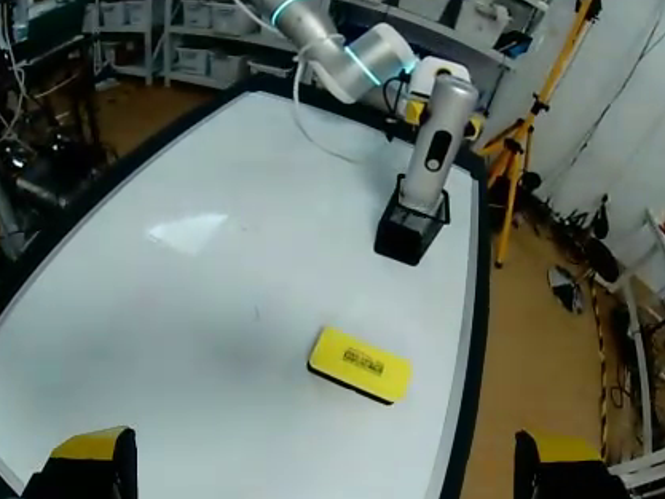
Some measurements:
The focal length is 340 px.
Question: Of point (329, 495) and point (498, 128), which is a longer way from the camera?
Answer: point (498, 128)

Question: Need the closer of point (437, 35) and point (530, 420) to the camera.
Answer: point (530, 420)

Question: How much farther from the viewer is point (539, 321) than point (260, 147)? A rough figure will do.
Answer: 39 in

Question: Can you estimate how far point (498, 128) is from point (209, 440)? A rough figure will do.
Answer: 100 in

